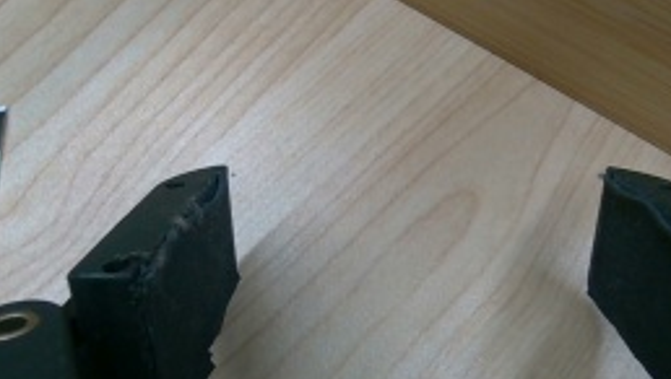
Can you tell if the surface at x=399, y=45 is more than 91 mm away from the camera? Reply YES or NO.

YES.

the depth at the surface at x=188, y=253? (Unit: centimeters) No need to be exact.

Roughly 8 cm.

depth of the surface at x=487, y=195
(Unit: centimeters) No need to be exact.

Roughly 11 cm.

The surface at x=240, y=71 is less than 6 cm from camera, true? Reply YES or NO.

NO.

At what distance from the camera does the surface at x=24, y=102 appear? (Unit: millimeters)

Roughly 124 mm.

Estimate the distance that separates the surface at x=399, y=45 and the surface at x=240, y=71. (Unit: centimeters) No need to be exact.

Roughly 4 cm.

